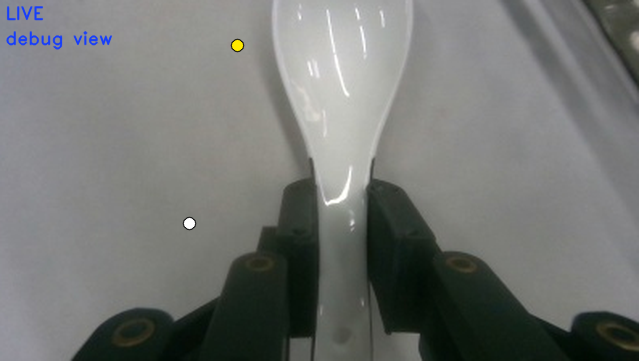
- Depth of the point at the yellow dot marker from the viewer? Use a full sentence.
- The z-distance from the camera to the point at the yellow dot marker is 125 mm.
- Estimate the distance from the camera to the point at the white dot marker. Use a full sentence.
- The point at the white dot marker sits 116 mm from the camera.
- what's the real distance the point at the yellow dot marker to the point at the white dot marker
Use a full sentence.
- The straight-line distance between the point at the yellow dot marker and the point at the white dot marker is 65 mm.
